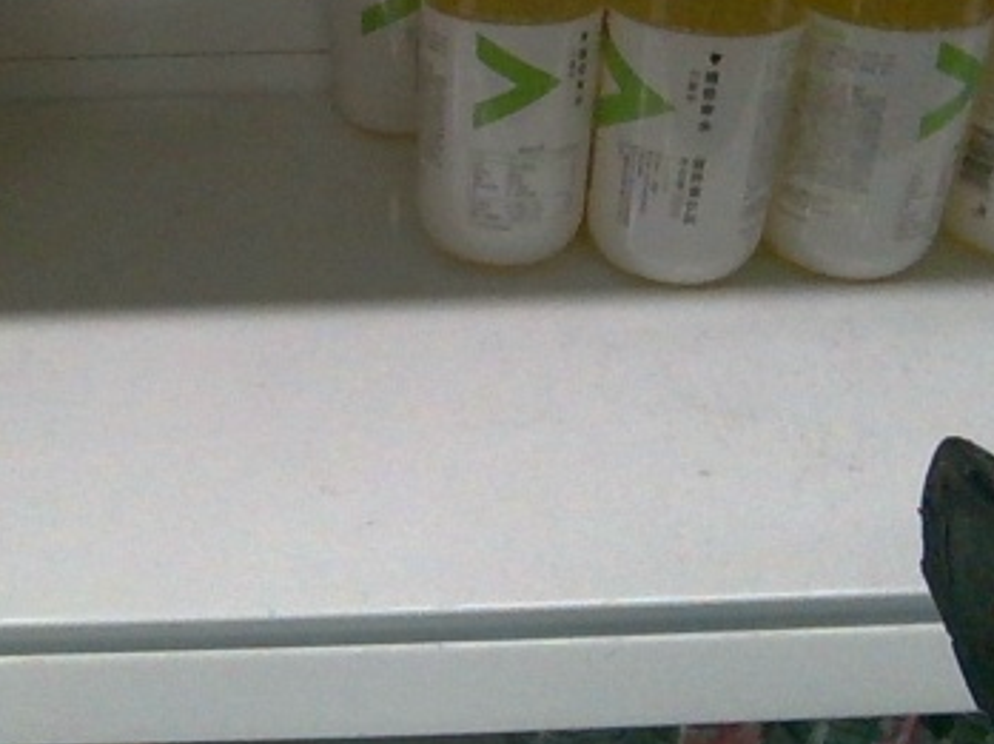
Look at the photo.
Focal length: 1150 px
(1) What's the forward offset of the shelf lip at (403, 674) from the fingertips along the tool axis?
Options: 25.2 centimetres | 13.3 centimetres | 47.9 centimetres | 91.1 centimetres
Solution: 13.3 centimetres
